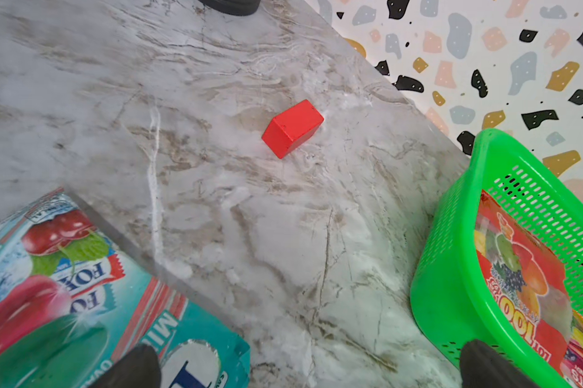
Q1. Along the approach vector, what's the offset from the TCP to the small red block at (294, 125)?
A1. 21.9 centimetres

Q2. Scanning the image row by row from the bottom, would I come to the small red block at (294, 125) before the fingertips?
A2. no

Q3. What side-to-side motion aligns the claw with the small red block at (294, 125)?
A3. 1.4 centimetres to the left

